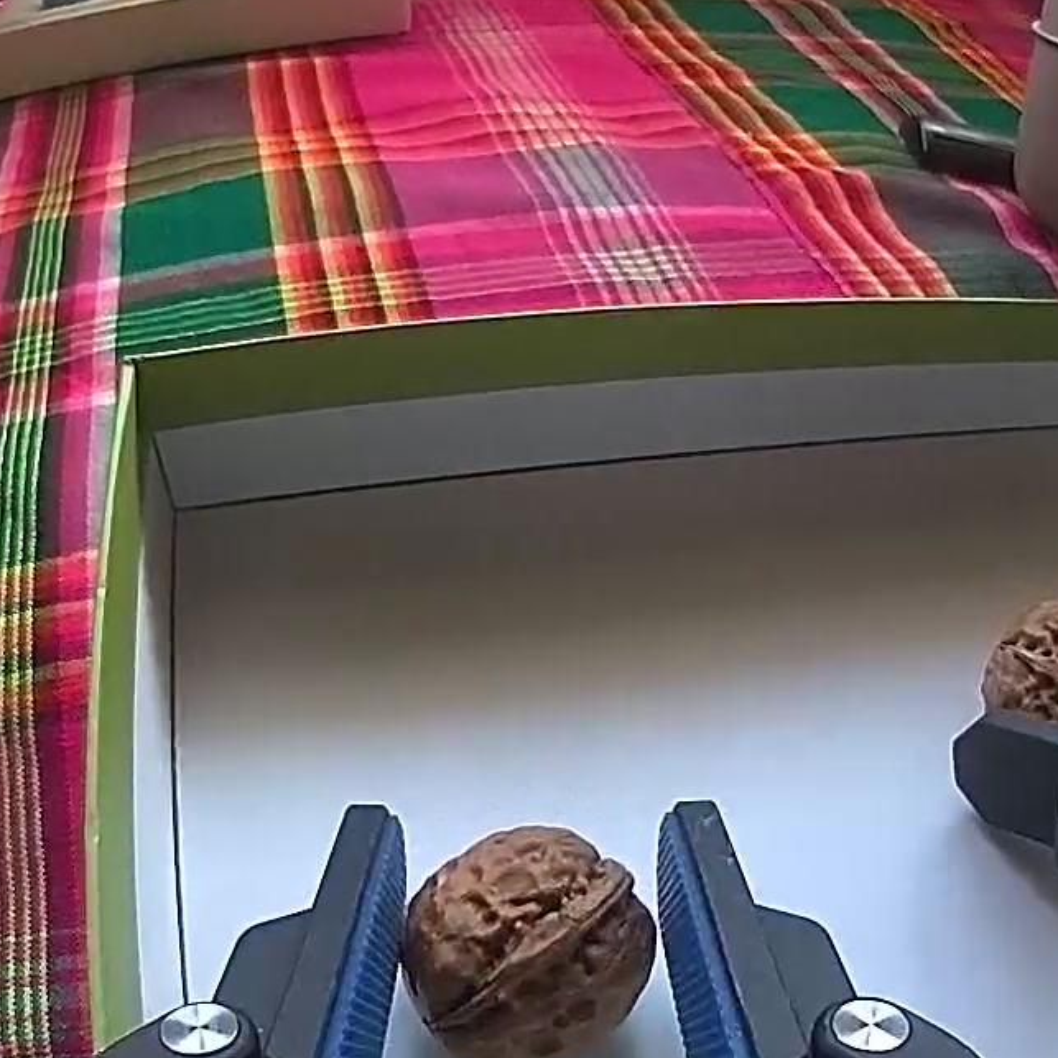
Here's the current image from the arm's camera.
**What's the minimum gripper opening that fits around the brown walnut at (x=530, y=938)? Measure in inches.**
1.1 inches

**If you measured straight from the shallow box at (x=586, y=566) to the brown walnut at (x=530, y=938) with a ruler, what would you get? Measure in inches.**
2.9 inches

